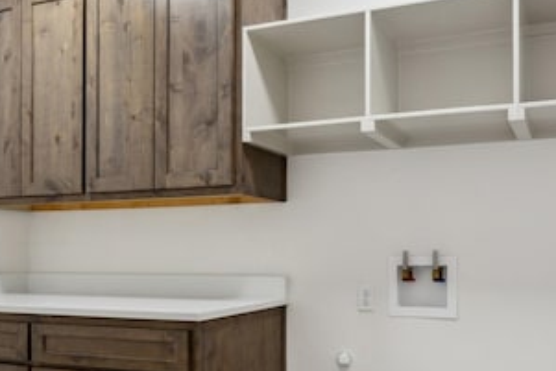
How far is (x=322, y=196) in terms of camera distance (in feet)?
8.21

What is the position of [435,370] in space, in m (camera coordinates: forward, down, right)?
(2.17, 0.77, 0.66)

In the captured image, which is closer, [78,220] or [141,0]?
[141,0]

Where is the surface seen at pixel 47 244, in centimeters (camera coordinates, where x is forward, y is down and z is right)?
(329, 34, -123)

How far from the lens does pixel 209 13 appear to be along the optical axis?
7.78 ft

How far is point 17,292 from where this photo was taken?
3.26 meters

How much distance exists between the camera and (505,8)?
1.99 metres

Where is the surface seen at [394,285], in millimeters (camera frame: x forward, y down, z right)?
(2296, 429, 506)

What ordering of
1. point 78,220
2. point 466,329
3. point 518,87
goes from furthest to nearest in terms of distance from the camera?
1. point 78,220
2. point 466,329
3. point 518,87

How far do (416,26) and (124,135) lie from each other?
131 centimetres

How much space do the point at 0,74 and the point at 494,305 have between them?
8.34 feet

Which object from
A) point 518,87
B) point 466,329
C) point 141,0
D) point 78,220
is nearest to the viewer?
point 518,87

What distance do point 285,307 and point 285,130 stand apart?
2.73 feet

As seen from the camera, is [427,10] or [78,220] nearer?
[427,10]

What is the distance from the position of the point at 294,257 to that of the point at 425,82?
970 millimetres

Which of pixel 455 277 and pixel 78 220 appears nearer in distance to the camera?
pixel 455 277

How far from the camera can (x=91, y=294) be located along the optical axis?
3.06 m

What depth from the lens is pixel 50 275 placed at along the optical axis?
10.6 ft

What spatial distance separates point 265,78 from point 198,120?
1.12 ft

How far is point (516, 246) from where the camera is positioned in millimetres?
2066

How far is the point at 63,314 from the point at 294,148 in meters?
1.15

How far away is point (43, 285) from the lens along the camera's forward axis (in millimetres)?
3257

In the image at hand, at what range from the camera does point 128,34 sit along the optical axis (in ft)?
8.44
